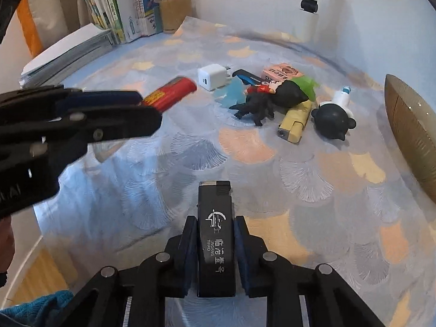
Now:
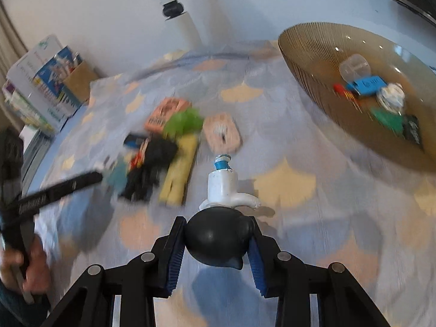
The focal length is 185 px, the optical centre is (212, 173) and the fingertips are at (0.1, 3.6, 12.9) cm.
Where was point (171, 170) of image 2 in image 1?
[292, 113]
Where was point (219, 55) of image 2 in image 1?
[325, 59]
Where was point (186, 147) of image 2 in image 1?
[306, 105]
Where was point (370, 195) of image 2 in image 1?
[409, 204]
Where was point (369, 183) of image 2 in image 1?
[409, 196]
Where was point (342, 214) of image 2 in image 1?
[394, 204]
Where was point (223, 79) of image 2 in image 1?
[326, 78]
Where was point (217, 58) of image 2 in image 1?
[322, 61]
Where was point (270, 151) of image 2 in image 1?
[359, 143]
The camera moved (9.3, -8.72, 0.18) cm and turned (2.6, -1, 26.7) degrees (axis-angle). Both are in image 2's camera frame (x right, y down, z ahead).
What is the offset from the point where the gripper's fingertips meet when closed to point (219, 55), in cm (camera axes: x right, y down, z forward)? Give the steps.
Same point in image 1: (325, 59)
Lens distortion: too large to triangulate
Estimated depth: about 25.9 cm
Right of the camera: about 1.1 cm
Down from the camera: about -19.5 cm
Offset = (right, down, depth) - fingertips = (1.1, -19.5, 25.9) - (0.1, 3.6, 12.9) = (1.0, -23.1, 13.0) cm
Between the fingers? no
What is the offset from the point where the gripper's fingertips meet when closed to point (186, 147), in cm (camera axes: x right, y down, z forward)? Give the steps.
Same point in image 1: (306, 105)
Lens distortion: too large to triangulate
Estimated depth: about 18.7 cm
Right of the camera = (x - centre x) * depth / focal length = (186 - 212) * 18.7 / 185 = -2.6 cm
Down from the camera = (y - centre y) * depth / focal length = (147 - 173) * 18.7 / 185 = -2.6 cm
Offset = (right, down, depth) - fingertips = (-2.6, -2.6, 18.7) - (0.1, 3.6, 12.9) = (-2.7, -6.2, 5.8) cm
Between the fingers? no
